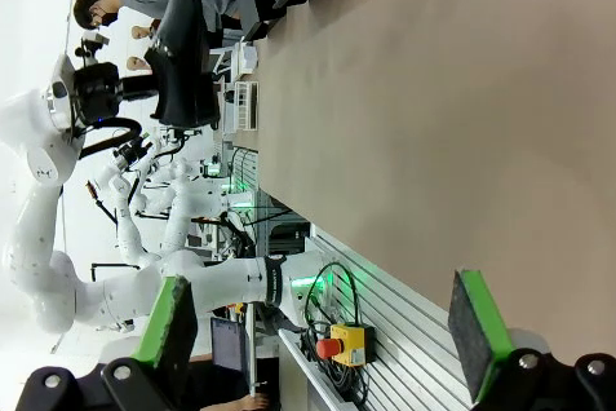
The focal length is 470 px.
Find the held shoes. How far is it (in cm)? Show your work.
Pixel: (182, 51)
Endpoints: (149, 46), (207, 39)
Span in pixels = sqrt((207 - 149)**2 + (46 - 39)**2) = 58 px
Real span ~ 9.2 cm
Distance = focal length * real span / span in pixels = 470 * 9.2 / 58 = 74.6 cm
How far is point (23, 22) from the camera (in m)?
4.453
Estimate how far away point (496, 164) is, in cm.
32.6
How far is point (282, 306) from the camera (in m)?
1.114
